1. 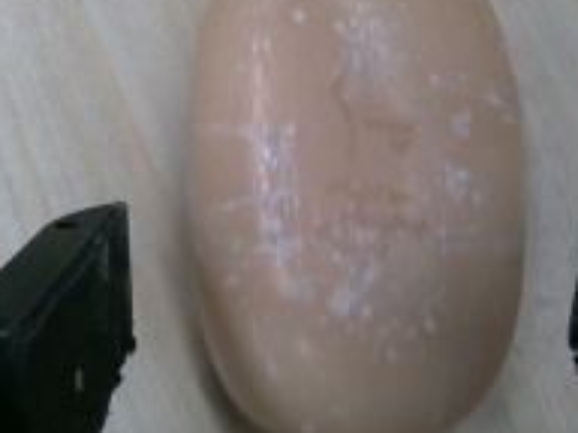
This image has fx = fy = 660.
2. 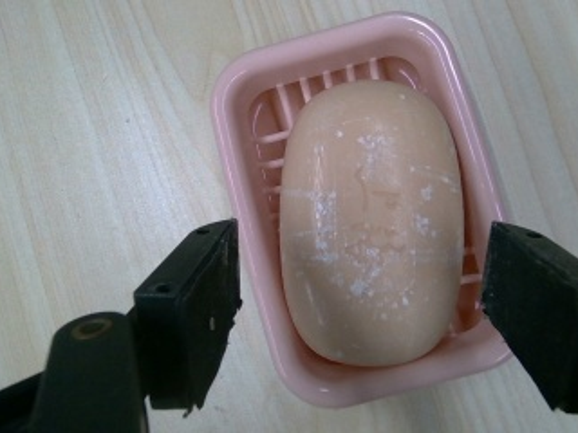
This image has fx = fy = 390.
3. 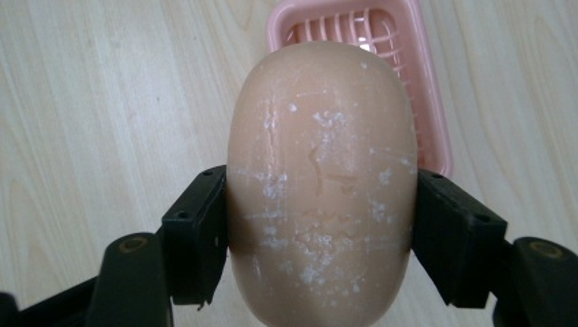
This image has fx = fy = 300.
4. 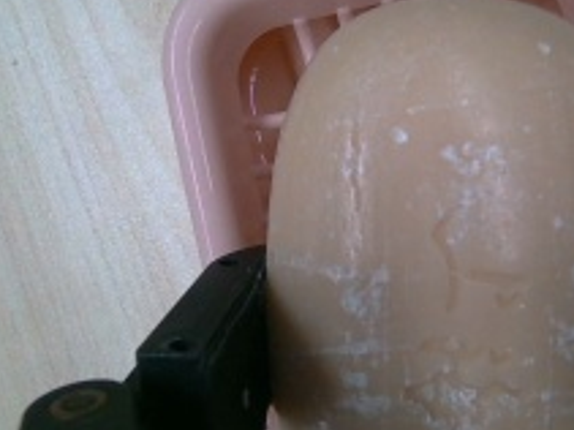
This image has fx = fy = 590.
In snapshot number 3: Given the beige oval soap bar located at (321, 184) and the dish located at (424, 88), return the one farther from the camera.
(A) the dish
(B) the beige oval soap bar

(A) the dish

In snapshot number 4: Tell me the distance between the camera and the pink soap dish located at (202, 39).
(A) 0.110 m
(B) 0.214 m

(A) 0.110 m

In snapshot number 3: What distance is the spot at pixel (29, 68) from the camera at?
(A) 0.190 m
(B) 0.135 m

(A) 0.190 m

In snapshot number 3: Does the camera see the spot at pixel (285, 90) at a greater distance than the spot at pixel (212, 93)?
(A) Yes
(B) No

(B) No

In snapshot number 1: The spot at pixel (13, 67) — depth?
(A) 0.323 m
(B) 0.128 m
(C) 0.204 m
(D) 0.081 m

(B) 0.128 m

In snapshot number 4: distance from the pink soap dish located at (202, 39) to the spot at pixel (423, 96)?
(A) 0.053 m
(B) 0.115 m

(A) 0.053 m

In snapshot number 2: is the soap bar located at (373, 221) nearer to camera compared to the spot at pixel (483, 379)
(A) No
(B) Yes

(B) Yes

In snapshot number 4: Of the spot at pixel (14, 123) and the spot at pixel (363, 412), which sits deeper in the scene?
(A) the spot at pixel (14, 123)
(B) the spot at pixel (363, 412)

(A) the spot at pixel (14, 123)

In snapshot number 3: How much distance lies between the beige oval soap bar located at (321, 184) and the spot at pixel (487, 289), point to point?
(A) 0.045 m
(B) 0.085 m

(A) 0.045 m

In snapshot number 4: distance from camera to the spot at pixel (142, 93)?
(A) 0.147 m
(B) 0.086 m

(A) 0.147 m

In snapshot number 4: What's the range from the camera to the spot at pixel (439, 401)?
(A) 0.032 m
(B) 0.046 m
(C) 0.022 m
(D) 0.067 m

(D) 0.067 m

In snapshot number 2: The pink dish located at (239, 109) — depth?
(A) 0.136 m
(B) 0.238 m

(A) 0.136 m

